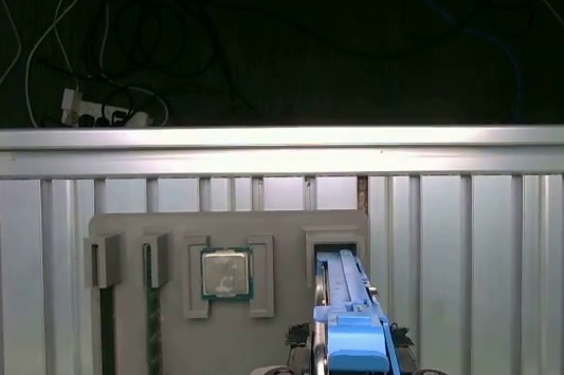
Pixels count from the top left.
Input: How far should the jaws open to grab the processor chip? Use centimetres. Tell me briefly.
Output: I'd estimate 3.5 cm.
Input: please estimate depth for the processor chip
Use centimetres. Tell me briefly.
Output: Estimated at 29.6 cm.
